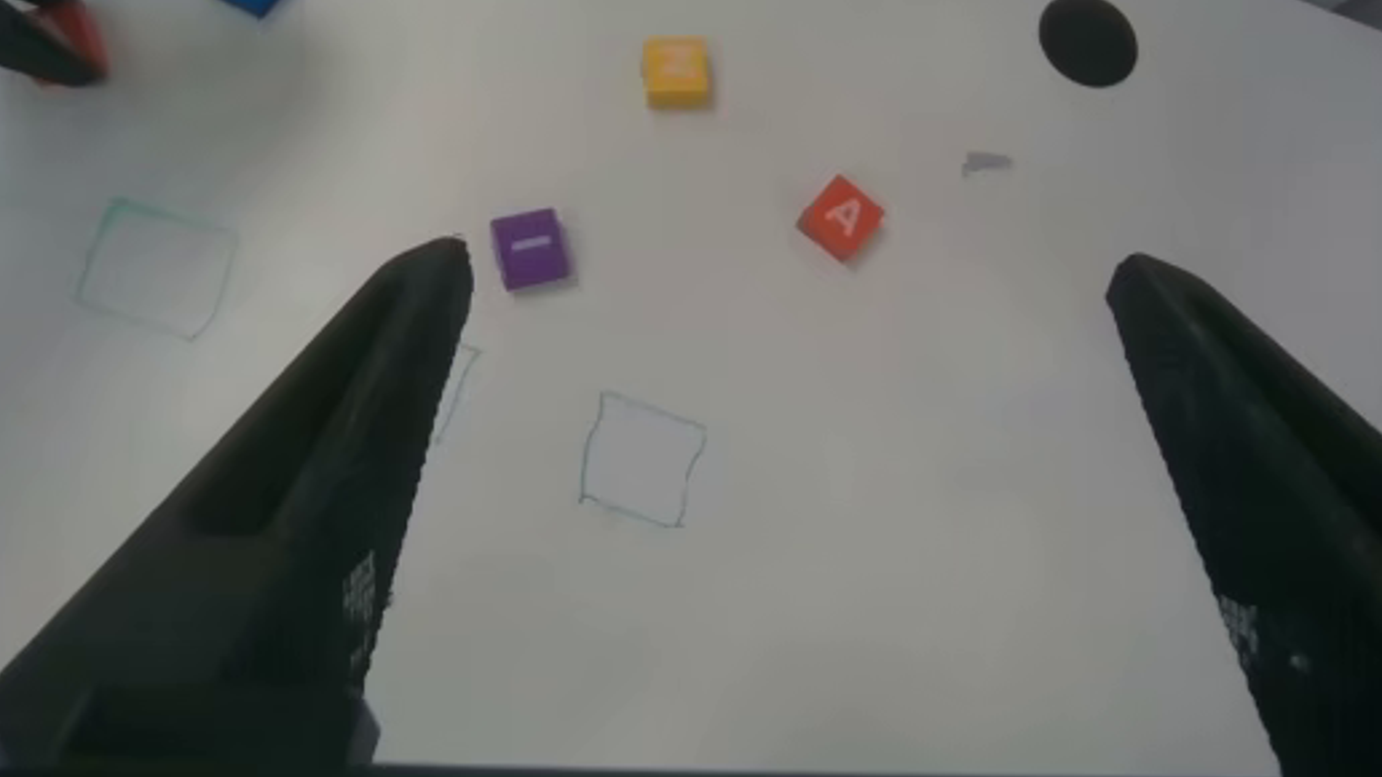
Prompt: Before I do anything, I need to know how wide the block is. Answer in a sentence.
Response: Measured across, the block comes to 0.033 m.

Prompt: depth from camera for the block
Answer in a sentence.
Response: The distance between the camera and the block comes out to 0.417 m.

